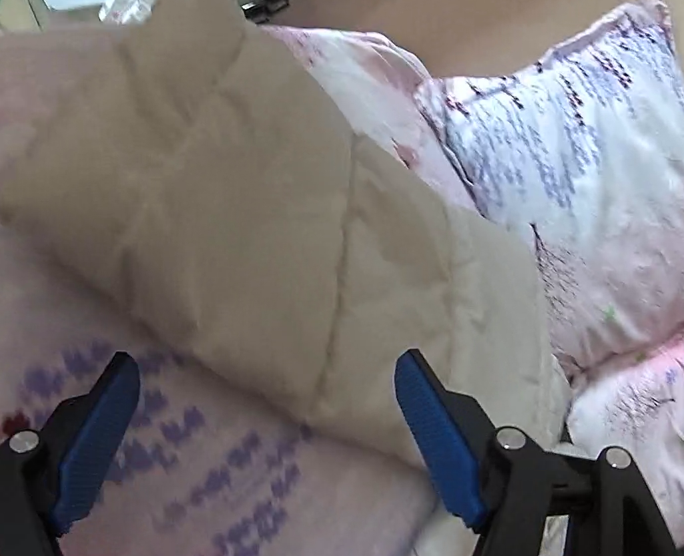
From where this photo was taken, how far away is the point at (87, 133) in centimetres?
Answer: 8.8 cm
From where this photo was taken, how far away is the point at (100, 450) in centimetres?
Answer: 7.5 cm
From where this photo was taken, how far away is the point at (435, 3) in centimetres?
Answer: 49.8 cm
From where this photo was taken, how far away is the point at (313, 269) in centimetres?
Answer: 15.4 cm
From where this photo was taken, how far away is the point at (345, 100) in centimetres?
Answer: 29.5 cm
